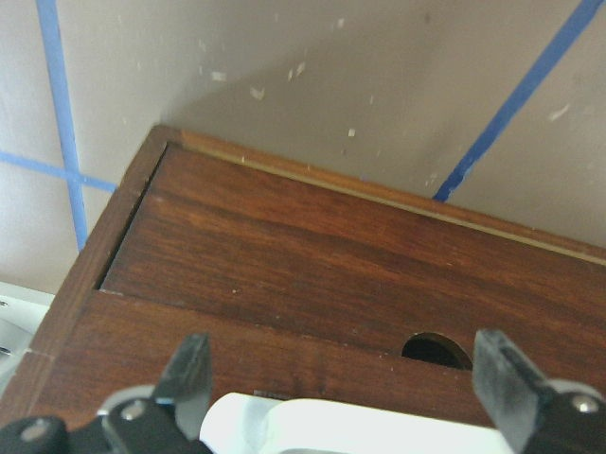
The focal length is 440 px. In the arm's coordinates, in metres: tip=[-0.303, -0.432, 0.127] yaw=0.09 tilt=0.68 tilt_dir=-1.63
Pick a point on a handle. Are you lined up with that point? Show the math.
Handle: at (379, 431)
Going straight down, the gripper lands at: (362, 112)
Error right in the picture ≈ 0.018 m
Error up in the picture ≈ -0.039 m
Picture right, in the arm's axes = (cos(yaw), sin(yaw)) = (cos(0.09), sin(0.09)) = (0.996, 0.090)
Picture up, in the arm's axes = (-sin(yaw), cos(yaw)) = (-0.090, 0.996)
Move = error right × picture right + error up × picture up = 0.018 × (0.996, 0.090) + (-0.039) × (-0.090, 0.996) = (0.021, -0.037) m
Target = tip + move = (-0.303, -0.432) + (0.021, -0.037) = (-0.282, -0.469) m
Length of the move = √(0.021² + (-0.037)²) = 0.043 m
Lined up (within 0.02 m)? 0.043 ≥ 0.02, so no
